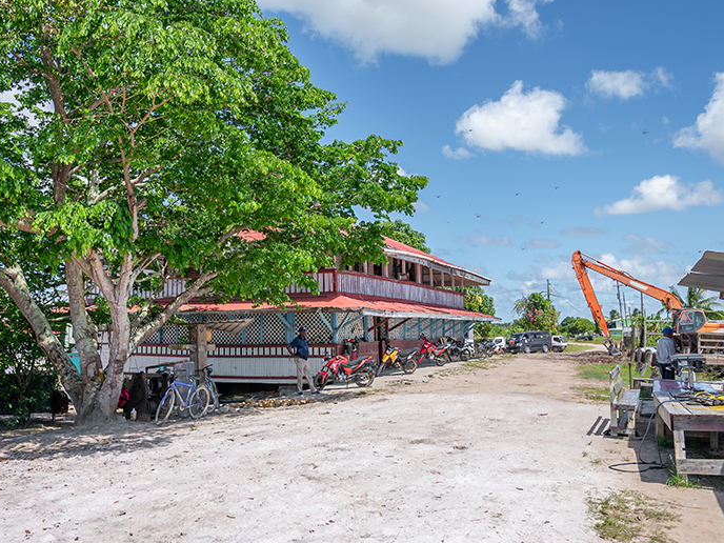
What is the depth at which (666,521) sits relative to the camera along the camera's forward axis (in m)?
4.89

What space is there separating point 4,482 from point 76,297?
5.07 meters

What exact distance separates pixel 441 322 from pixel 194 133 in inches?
830

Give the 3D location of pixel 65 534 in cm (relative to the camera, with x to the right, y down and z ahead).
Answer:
(-246, 218, 486)

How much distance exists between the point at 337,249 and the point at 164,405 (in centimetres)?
504

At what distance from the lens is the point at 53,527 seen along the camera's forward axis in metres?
5.02

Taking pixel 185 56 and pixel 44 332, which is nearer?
pixel 185 56

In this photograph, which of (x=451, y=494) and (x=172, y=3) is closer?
(x=451, y=494)

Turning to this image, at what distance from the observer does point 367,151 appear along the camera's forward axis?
14103 mm

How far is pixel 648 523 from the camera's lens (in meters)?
4.85

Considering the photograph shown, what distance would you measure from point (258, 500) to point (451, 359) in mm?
22892

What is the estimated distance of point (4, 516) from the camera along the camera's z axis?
5381mm

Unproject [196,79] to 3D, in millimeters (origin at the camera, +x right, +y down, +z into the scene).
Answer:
(-2292, -2654, 8106)

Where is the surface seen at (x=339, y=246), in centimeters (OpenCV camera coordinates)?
(-51, -55, 1312)

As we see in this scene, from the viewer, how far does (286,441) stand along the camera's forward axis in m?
8.51

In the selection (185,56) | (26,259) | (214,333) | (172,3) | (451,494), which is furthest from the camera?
(214,333)

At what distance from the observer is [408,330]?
25.5 meters

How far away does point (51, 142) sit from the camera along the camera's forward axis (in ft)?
27.5

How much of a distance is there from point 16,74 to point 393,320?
17.0 meters

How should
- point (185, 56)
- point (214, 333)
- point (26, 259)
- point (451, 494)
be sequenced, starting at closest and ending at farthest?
point (451, 494) → point (185, 56) → point (26, 259) → point (214, 333)

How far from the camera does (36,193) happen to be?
8.76 metres

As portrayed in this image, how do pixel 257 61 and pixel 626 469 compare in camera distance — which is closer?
pixel 626 469

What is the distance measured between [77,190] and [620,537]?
10.7 metres
